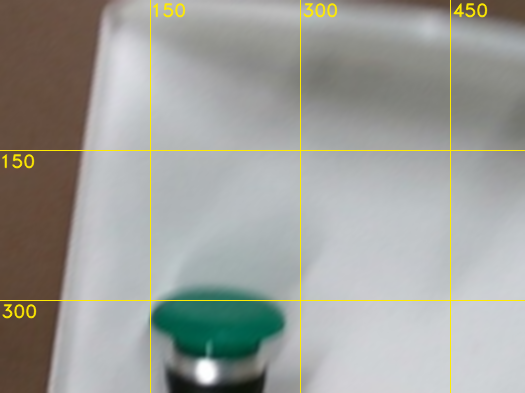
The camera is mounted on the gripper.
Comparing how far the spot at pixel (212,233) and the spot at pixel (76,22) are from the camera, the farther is the spot at pixel (76,22).
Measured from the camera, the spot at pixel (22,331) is 30.4 cm away.
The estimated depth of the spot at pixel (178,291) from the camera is 24.8 cm.
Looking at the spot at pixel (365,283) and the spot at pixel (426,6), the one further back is the spot at pixel (426,6).
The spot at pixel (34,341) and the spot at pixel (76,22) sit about 13.2 cm from each other.
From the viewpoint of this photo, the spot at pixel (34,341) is 30.5 cm away.
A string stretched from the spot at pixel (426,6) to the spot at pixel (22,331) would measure 21.3 cm.
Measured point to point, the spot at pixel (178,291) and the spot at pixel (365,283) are 6.5 cm apart.
